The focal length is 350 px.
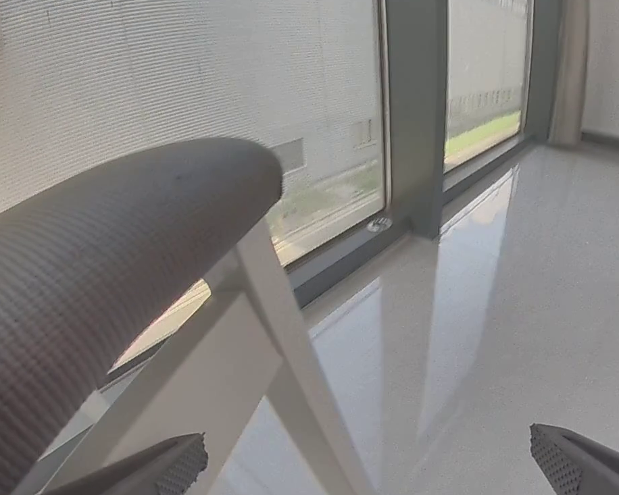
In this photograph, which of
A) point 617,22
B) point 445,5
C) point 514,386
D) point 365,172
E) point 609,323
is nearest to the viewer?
point 514,386

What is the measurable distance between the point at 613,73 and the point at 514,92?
73.6cm

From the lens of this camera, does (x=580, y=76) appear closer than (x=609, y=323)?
No

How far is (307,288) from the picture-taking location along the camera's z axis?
808mm

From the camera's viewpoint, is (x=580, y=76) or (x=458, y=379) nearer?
(x=458, y=379)

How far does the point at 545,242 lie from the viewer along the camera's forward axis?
36.48 inches

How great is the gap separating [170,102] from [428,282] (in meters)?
0.693

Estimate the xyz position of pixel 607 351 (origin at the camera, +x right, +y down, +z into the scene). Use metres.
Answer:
(0.616, 0.215, 0.548)

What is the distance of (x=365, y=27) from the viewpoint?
2.613 ft

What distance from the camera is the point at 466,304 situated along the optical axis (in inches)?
29.44

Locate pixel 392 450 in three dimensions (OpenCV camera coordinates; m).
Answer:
(0.125, 0.322, 0.488)

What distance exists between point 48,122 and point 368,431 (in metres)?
0.683

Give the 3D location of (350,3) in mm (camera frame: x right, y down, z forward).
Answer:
(83, -588, 738)

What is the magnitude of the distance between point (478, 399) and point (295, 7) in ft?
2.778

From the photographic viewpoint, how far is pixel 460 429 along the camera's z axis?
1.618 ft

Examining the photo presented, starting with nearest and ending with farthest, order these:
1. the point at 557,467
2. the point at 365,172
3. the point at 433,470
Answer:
1. the point at 557,467
2. the point at 433,470
3. the point at 365,172

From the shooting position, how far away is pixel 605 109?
163.1 cm

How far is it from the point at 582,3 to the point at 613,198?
3.928 feet

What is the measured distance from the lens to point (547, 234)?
0.958 metres

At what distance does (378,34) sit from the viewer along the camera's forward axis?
0.825 metres

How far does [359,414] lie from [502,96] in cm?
167.6

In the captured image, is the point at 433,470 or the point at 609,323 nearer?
the point at 433,470

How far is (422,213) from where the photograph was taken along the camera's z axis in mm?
986
